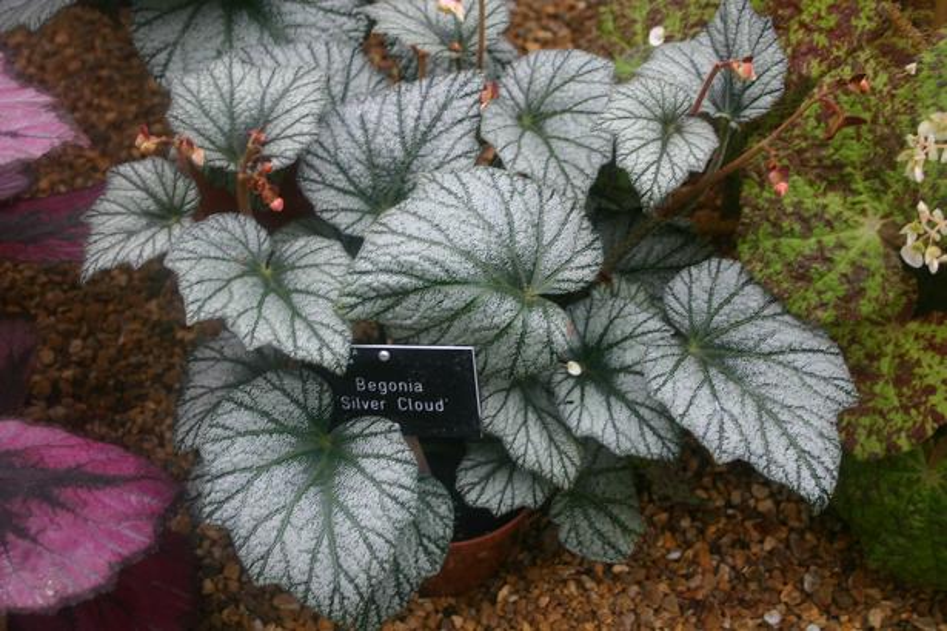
depth of the variegated leaf seen at x=476, y=270
88.6 cm
What's the 3D distance the terracotta pot seen at x=475, y=559 to the plant stem seen at x=699, y=190?
27.9 cm
Say the depth of the terracotta pot seen at x=475, y=559.
101.0 cm
Let me check the distance from the plant tag stake seen at x=413, y=390 to the variegated leaf seen at x=476, y=270.
9.0 cm
I'd like the distance from the camera to the plant tag stake seen at x=413, y=390.
92.6 cm
Estimate the distance between the camera and the plant stem seen at x=699, y=190.
97.1 cm
closest to cam between pixel x=341, y=20 and pixel x=813, y=405?
Pixel x=813, y=405
Estimate how far from the lens the pot rim seen at x=493, y=533 is.
99.8 cm
